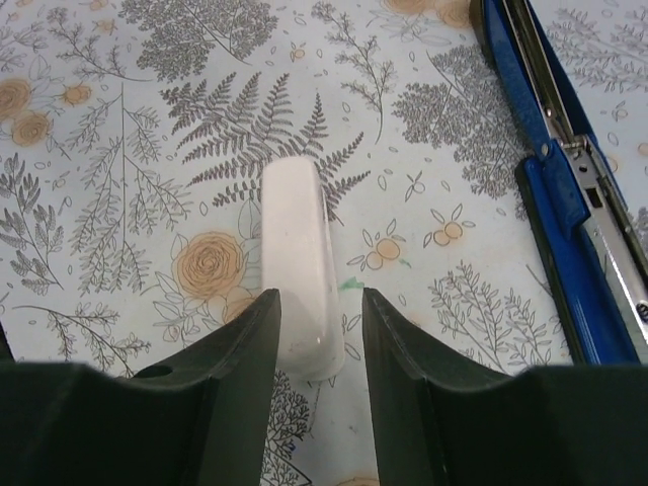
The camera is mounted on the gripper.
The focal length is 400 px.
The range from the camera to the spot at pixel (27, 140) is 26.9 centimetres.
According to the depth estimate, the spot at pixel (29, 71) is 29.5 centimetres from the camera.
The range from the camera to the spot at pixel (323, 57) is 27.0 centimetres.
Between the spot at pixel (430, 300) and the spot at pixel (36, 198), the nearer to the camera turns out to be the spot at pixel (430, 300).
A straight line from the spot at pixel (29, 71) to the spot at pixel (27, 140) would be 6.7 centimetres long.
